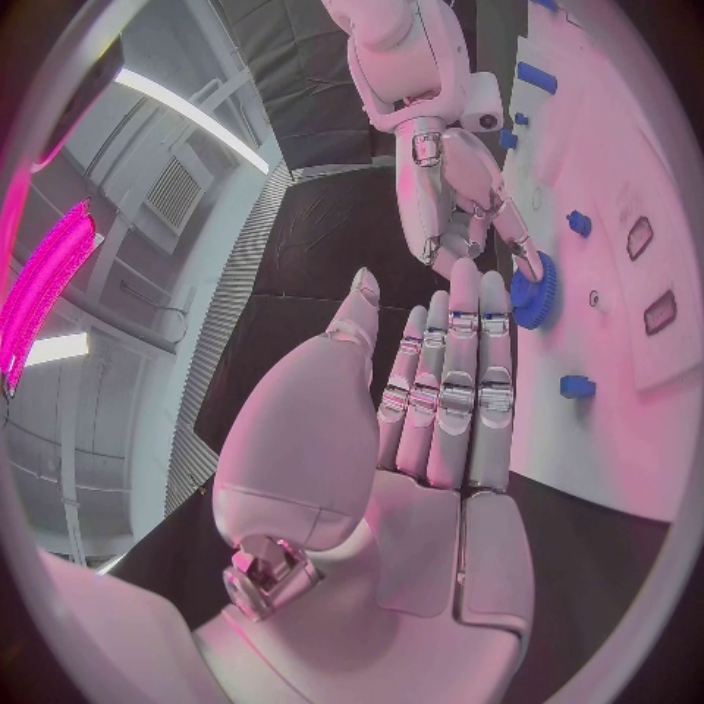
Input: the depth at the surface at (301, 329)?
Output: 907 mm
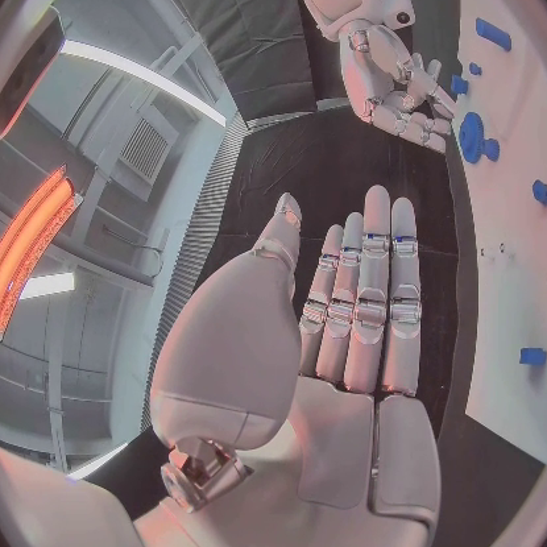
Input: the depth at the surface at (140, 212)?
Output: 1866 mm
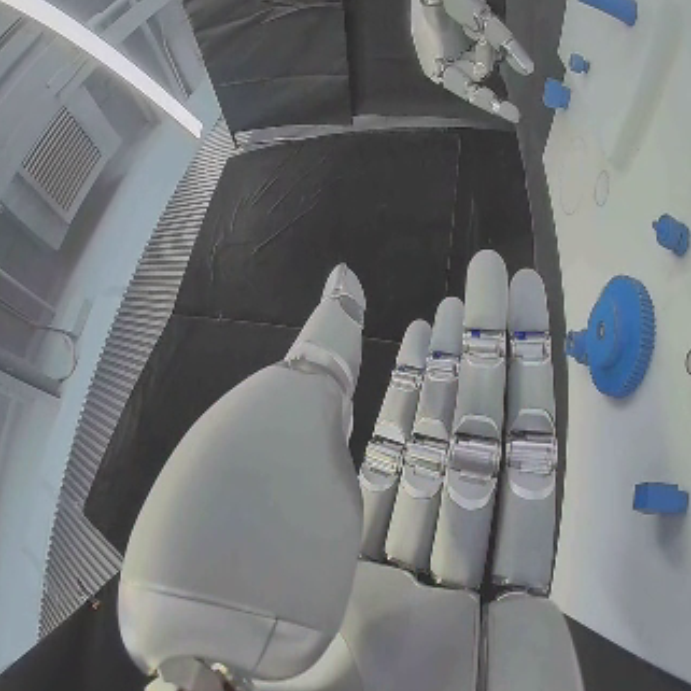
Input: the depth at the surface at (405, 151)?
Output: 1004 mm
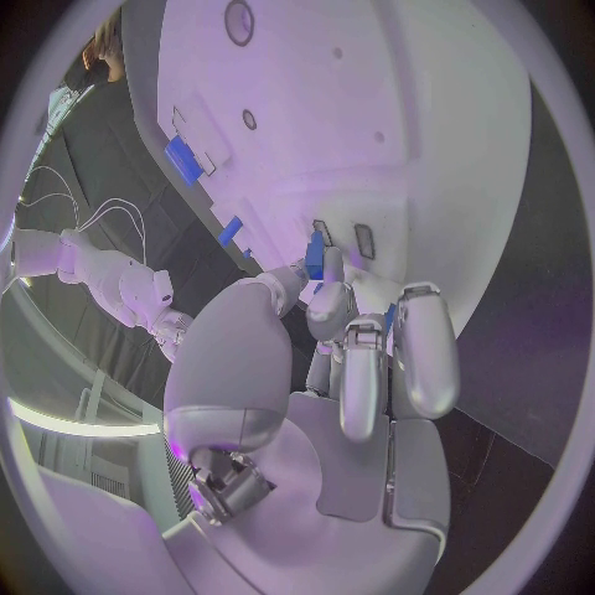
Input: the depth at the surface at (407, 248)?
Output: 87 mm
